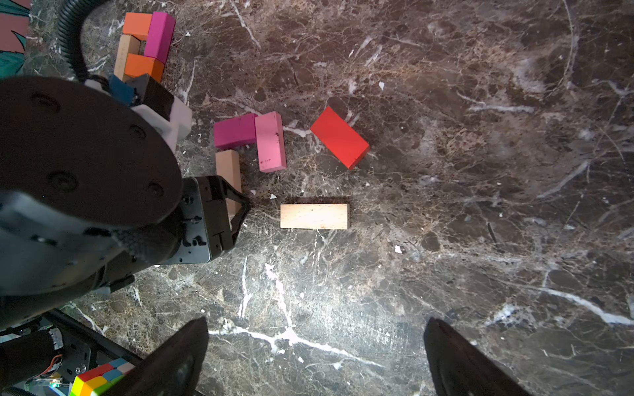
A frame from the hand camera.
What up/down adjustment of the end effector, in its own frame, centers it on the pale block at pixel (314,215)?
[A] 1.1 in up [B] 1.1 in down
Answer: [B] 1.1 in down
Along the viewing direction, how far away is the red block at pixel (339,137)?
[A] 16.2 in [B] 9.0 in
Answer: [B] 9.0 in
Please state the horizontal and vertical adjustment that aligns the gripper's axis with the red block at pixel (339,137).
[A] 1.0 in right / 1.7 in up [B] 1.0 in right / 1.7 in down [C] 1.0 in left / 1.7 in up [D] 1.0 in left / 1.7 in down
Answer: [A] 1.0 in right / 1.7 in up
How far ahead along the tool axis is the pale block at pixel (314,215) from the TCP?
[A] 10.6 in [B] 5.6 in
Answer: [B] 5.6 in
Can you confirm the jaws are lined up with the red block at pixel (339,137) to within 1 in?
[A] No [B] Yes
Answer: [A] No
